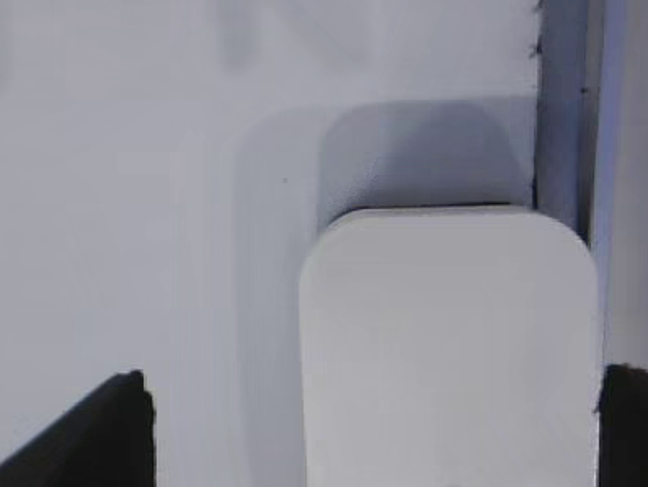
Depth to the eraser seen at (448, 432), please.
about 17.3 cm
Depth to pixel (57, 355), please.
about 20.4 cm
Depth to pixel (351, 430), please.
about 17.5 cm
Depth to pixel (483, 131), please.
about 18.7 cm
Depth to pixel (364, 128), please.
about 18.8 cm
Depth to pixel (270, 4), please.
about 18.0 cm
